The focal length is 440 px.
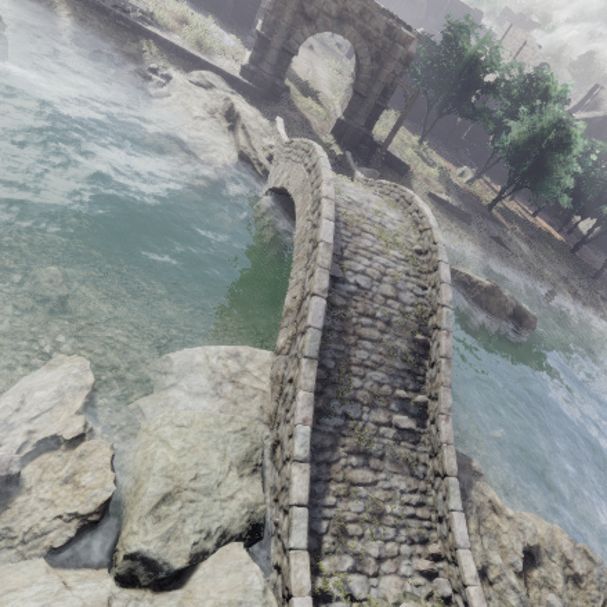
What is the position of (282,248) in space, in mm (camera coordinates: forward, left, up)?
(17206, 717, 2109)

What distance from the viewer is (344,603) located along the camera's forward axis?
25.3 ft

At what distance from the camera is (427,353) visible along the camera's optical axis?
11.5 metres

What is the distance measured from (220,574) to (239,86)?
2240 centimetres

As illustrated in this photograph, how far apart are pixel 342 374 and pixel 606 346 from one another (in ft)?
98.4

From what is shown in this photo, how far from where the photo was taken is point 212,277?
14913 millimetres

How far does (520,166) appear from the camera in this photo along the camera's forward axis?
1211 inches

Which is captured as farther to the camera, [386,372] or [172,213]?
[172,213]

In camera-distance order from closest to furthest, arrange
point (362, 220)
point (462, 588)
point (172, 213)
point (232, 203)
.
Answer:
1. point (462, 588)
2. point (362, 220)
3. point (172, 213)
4. point (232, 203)

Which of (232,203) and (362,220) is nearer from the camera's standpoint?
(362,220)

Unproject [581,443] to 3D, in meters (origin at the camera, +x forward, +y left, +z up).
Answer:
(19.87, -13.32, -6.68)

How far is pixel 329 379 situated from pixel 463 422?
798 cm

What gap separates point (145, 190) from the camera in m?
16.6

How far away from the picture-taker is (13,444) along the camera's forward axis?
754 centimetres

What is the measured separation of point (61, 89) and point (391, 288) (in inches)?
609

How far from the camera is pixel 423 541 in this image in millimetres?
9191

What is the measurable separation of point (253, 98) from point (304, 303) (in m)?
17.2

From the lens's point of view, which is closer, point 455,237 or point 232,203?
point 232,203

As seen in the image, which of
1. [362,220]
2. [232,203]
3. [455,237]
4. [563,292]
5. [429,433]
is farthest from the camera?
[563,292]

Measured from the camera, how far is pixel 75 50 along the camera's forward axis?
1949 centimetres

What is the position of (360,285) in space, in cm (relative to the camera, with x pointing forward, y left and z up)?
(1138, -151, 46)

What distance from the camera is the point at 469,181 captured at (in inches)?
1384

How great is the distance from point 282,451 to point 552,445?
14.7m
